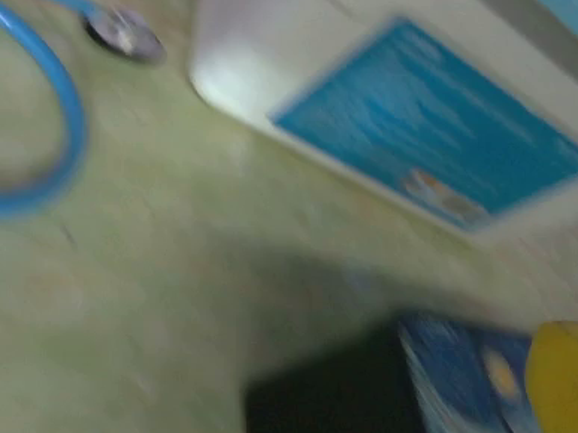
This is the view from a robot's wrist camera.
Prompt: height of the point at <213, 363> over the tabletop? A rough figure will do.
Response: About 0 inches

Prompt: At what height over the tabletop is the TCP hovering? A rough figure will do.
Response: About 5 inches

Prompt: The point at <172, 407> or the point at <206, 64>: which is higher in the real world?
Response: The point at <206, 64>

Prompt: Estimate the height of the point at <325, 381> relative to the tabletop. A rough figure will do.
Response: About 2 inches

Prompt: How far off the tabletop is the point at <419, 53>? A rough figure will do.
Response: About 4 inches

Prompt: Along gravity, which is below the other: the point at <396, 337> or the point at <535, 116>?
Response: The point at <396, 337>

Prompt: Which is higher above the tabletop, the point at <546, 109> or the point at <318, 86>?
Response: The point at <546, 109>

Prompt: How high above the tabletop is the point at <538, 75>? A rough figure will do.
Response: About 5 inches

